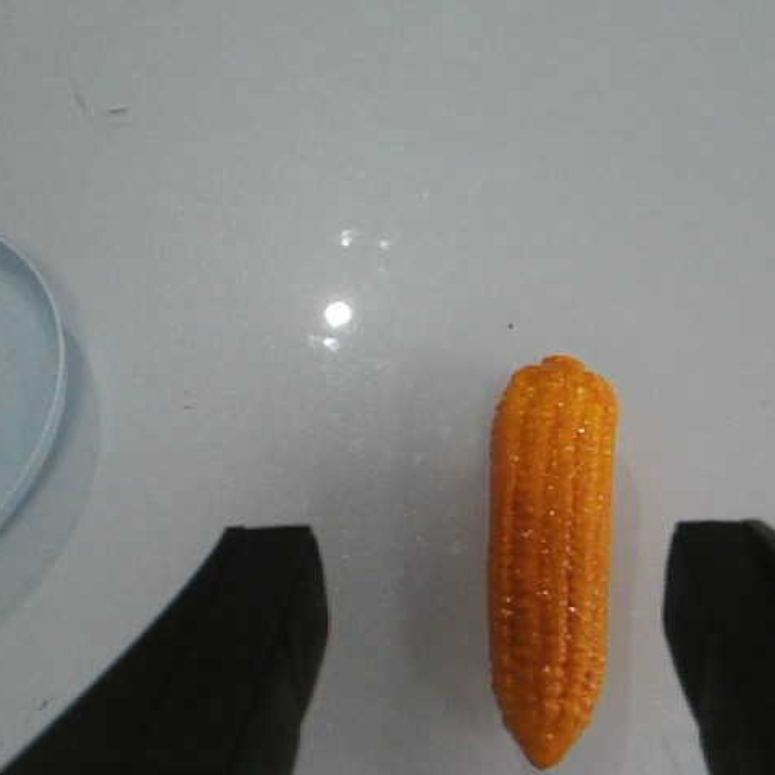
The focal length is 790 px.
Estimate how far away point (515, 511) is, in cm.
26.8
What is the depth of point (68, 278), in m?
0.363
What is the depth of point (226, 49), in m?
0.427
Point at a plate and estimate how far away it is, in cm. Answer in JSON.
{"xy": [13, 326], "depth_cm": 35.2}
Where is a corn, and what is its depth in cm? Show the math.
Position in the image: (554, 427)
Edges: (488, 559), (609, 564)
Size in the image = √((609 − 488)² + (564 − 559)²) = 121 px
Actual size ≈ 4.0 cm
Depth = focal length × actual size / size in the image = 790 × 4.0 / 121 = 26.1 cm
